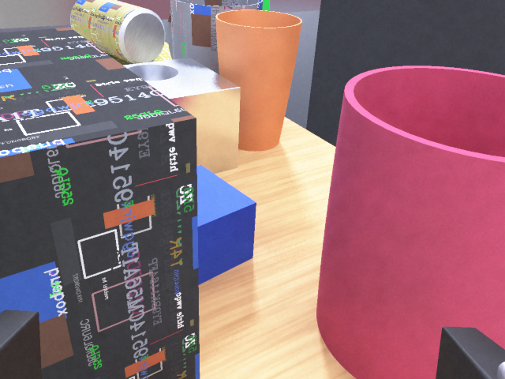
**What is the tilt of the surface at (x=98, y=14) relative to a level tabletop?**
52 degrees

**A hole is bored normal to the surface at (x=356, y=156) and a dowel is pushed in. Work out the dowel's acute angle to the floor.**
0 degrees

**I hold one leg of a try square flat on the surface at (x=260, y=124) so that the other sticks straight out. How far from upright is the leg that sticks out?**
83 degrees

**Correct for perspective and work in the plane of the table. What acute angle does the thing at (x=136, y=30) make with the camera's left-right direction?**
44 degrees

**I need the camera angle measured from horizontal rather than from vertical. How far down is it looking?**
31 degrees

